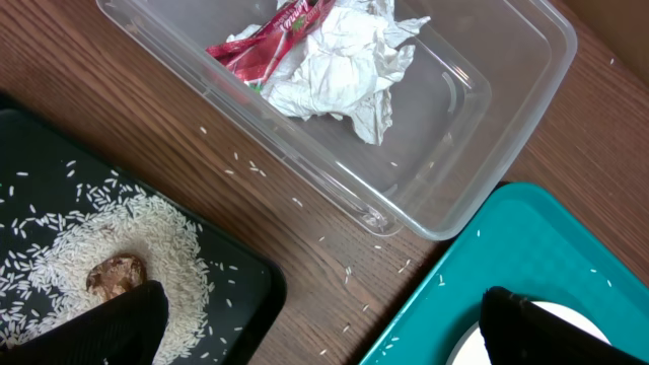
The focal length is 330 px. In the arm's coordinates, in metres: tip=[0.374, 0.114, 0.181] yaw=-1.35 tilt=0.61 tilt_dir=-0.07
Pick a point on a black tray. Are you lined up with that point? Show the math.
Black tray: pixel (42, 152)
Where the gripper would land if lowered vertically: (280, 251)
Error right in the image ≈ -0.184 m
Error up in the image ≈ 0.075 m
Image right, in the arm's axes = (cos(yaw), sin(yaw)) = (cos(-1.35), sin(-1.35)) = (0.219, -0.976)
Image up, in the arm's axes = (-sin(yaw), cos(yaw)) = (0.976, 0.219)
Move = error right × image right + error up × image up = -0.184 × (0.219, -0.976) + 0.075 × (0.976, 0.219) = (0.033, 0.196) m
New position = tip + move = (0.374, 0.114) + (0.033, 0.196) = (0.407, 0.310) m
Distance to move = √(0.033² + 0.196²) = 0.199 m
Lined up (within 0.02 m)? 0.199 ≥ 0.02, so no
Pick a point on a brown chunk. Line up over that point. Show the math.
Brown chunk: pixel (115, 274)
Where the gripper would land if lowered vertically: (280, 251)
Error right in the image ≈ -0.121 m
Error up in the image ≈ -0.015 m
Image right, in the arm's axes = (cos(yaw), sin(yaw)) = (cos(-1.35), sin(-1.35)) = (0.219, -0.976)
Image up, in the arm's axes = (-sin(yaw), cos(yaw)) = (0.976, 0.219)
Move = error right × image right + error up × image up = -0.121 × (0.219, -0.976) + (-0.015) × (0.976, 0.219) = (-0.041, 0.115) m
New position = tip + move = (0.374, 0.114) + (-0.041, 0.115) = (0.333, 0.229) m
Distance to move = √((-0.041)² + 0.115²) = 0.122 m
Lined up already (within 0.02 m)? 0.122 ≥ 0.02, so no
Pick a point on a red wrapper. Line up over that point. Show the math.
Red wrapper: pixel (269, 35)
Where the gripper would land if lowered vertically: (280, 251)
Error right in the image ≈ -0.016 m
Error up in the image ≈ 0.157 m
Image right, in the arm's axes = (cos(yaw), sin(yaw)) = (cos(-1.35), sin(-1.35)) = (0.219, -0.976)
Image up, in the arm's axes = (-sin(yaw), cos(yaw)) = (0.976, 0.219)
Move = error right × image right + error up × image up = -0.016 × (0.219, -0.976) + 0.157 × (0.976, 0.219) = (0.150, 0.050) m
New position = tip + move = (0.374, 0.114) + (0.150, 0.050) = (0.524, 0.164) m
Distance to move = √(0.150² + 0.050²) = 0.158 m
Lined up already (within 0.02 m)? 0.158 ≥ 0.02, so no
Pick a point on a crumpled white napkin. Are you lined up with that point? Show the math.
Crumpled white napkin: pixel (345, 72)
Where the gripper would land if lowered vertically: (280, 251)
Error right in the image ≈ 0.043 m
Error up in the image ≈ 0.138 m
Image right, in the arm's axes = (cos(yaw), sin(yaw)) = (cos(-1.35), sin(-1.35)) = (0.219, -0.976)
Image up, in the arm's axes = (-sin(yaw), cos(yaw)) = (0.976, 0.219)
Move = error right × image right + error up × image up = 0.043 × (0.219, -0.976) + 0.138 × (0.976, 0.219) = (0.144, -0.012) m
New position = tip + move = (0.374, 0.114) + (0.144, -0.012) = (0.518, 0.102) m
Distance to move = √(0.144² + (-0.012)²) = 0.144 m
Lined up (within 0.02 m)? 0.144 ≥ 0.02, so no
